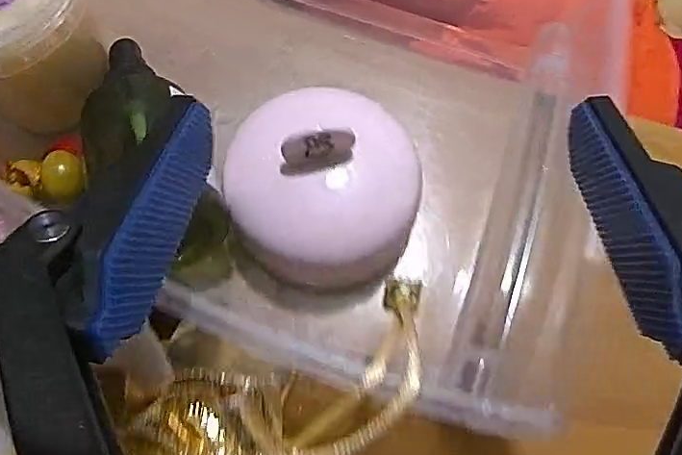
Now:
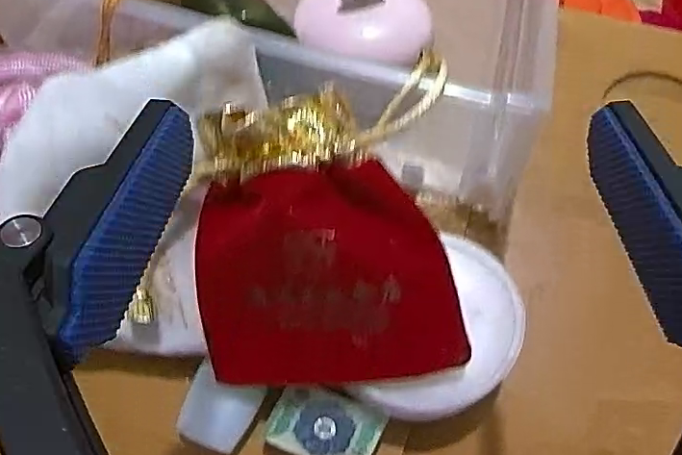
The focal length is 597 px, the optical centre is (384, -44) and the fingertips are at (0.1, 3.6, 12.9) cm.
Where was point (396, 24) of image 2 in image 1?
[364, 189]
